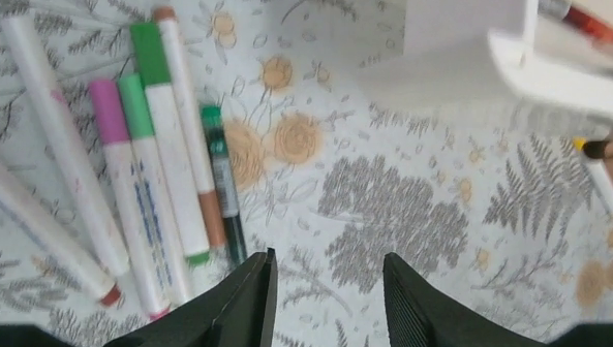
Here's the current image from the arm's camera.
Input: Estimate how far from the lens the point at column 161, row 38 is. I need it in cm. Answer in JSON.
Output: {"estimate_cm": 22.4}
Input: Camera distance of the point at column 422, row 133 (cm)? Answer in JSON.
Output: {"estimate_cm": 30.7}
Input: i need the depth for the point at column 143, row 215
I need it in cm. Answer in JSON.
Output: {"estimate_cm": 22.5}
Input: depth from camera for the point at column 32, row 227
I need it in cm. Answer in JSON.
Output: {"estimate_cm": 20.8}
Input: How distant is the point at column 287, row 295 from the point at column 32, row 227 (cm)? Answer in JSON.
Output: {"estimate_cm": 13.8}
Input: is the point at column 499, row 216 nearer to camera compared to the point at column 313, row 260
Answer in JSON.
Output: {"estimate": false}
Input: How far apart, point to point, are the point at column 422, row 133 and the point at column 313, row 260 (cm)? Answer in JSON.
Output: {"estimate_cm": 11.6}
Input: What distance is the point at column 287, row 295 from the camera at (cm)? Answer in JSON.
Output: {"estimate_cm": 26.8}
